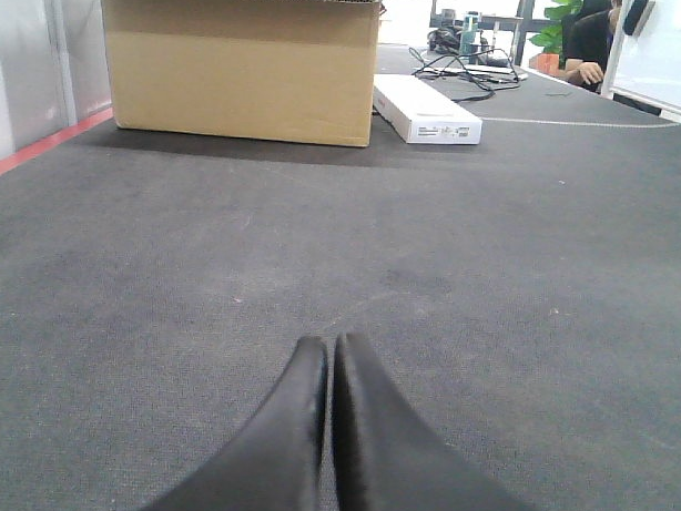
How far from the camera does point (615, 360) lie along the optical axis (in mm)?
430

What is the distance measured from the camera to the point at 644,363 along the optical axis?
0.429 m

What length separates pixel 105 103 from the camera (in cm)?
107.6

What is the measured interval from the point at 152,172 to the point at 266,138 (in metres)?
0.253

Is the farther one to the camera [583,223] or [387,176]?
[387,176]

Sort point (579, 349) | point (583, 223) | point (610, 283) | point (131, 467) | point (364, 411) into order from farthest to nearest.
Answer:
point (583, 223)
point (610, 283)
point (579, 349)
point (131, 467)
point (364, 411)

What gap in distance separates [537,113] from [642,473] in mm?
1196

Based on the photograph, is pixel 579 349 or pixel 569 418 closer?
pixel 569 418

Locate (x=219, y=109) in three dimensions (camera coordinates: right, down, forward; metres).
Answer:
(-0.214, -0.258, 0.954)

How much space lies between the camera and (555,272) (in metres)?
0.565

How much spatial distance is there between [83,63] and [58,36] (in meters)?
0.089

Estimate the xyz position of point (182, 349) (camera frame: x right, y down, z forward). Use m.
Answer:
(-0.117, 0.070, 0.409)

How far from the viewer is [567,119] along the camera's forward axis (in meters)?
1.317

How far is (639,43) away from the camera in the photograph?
1558 mm

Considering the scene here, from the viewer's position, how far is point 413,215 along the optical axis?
0.687 m

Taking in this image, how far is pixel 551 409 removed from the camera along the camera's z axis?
1.232 ft

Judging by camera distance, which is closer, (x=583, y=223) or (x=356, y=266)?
(x=356, y=266)

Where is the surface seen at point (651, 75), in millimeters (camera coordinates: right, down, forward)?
(844, -489, 1494)

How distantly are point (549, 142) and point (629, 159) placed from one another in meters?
0.150

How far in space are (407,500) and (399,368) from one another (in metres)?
0.347

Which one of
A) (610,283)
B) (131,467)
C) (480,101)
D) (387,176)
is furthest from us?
(480,101)

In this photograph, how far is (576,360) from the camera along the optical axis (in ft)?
1.400

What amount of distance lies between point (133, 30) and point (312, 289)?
2.129 feet
